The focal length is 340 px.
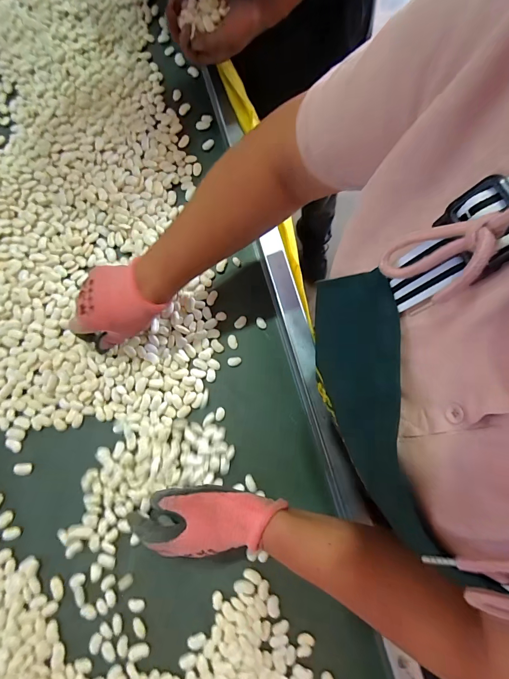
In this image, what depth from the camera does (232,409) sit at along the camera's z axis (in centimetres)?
46.8

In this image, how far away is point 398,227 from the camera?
212 millimetres

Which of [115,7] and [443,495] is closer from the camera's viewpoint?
[443,495]

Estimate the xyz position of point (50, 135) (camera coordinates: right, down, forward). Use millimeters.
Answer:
(-317, -317, 528)

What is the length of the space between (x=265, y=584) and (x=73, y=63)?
2.695 ft

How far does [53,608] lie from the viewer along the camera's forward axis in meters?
0.416

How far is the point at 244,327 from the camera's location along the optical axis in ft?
1.603

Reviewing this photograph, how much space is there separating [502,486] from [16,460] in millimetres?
531

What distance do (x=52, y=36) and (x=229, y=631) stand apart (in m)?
0.912

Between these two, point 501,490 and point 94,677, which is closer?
point 501,490

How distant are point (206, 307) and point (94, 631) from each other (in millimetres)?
428

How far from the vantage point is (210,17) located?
45.6cm

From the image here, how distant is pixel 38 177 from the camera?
1.703 feet

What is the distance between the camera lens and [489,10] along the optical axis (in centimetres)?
15.3

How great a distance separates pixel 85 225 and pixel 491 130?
20.28 inches

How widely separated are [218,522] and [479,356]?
0.924ft

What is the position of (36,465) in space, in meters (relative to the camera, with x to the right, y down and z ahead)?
(-0.291, 0.168, 0.454)

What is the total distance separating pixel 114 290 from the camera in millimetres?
391

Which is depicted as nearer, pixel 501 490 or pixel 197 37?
pixel 501 490

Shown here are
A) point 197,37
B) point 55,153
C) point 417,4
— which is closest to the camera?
point 417,4

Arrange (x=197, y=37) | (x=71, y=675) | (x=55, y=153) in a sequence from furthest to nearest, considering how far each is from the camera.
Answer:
(x=55, y=153) → (x=197, y=37) → (x=71, y=675)

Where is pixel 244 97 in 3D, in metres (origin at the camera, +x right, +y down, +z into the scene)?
(-0.016, -0.391, 0.549)

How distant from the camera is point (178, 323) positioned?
48.4 cm
